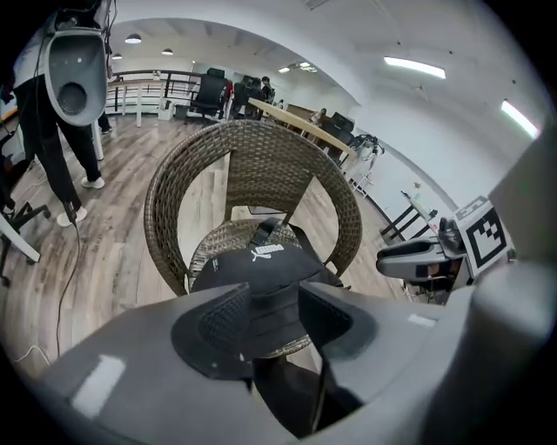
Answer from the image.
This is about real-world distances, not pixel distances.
Prompt: Quick check: how far is the spot at (200,123) from the spot at (289,276)?
Response: 310 centimetres

Prompt: Give me the direct distance from the spot at (374,211) to the spot at (380,142).
Response: 202 centimetres

Prompt: what's the gap in depth from the spot at (269,255) to the spot at (380,142)
Response: 242 centimetres

Prompt: Which one is closer to the lens, the spot at (289,276) or the spot at (200,123), in this image?
Response: the spot at (289,276)

Prompt: Between the spot at (263,159) and the spot at (269,255), how far is it?
Response: 27 centimetres

Prompt: How far back from the lens is the spot at (263,159)?
Response: 36 centimetres

Prompt: Okay, the spot at (180,139) versus the spot at (374,211): which one's closer to the camera?
Response: the spot at (180,139)

